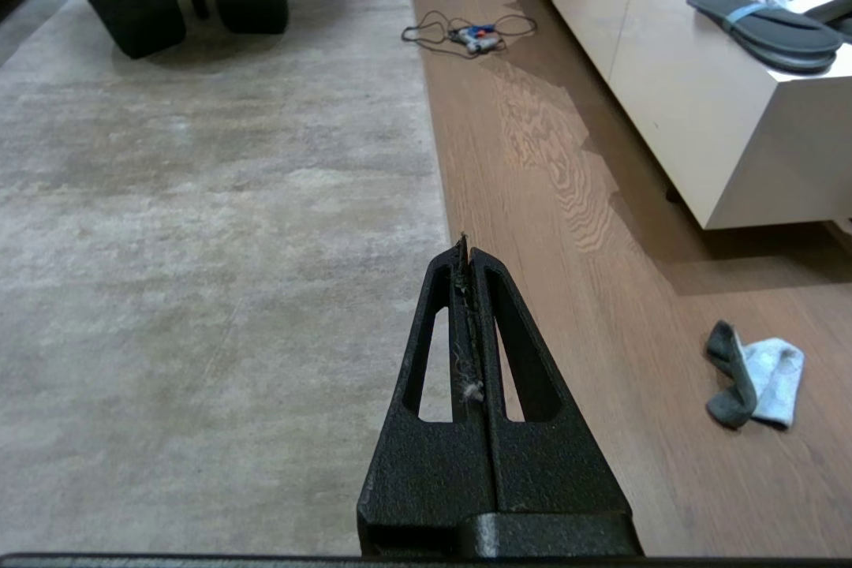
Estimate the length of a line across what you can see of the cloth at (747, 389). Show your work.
True span ≈ 14.3 cm
Opposite edges: (741, 425), (757, 341)
Span in pixels = √((757 − 741)² + (425 − 341)²) = 86 px
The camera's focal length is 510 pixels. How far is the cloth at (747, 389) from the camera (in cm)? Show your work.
Distance = focal length × true span / span in pixels = 510 × 14.3 / 86 = 84.8 cm
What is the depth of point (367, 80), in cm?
157.9
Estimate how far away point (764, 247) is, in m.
1.069
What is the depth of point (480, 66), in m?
1.631
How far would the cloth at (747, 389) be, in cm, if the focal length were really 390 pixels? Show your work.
Distance = focal length × true span / span in pixels = 390 × 14.3 / 86 = 64.8 cm
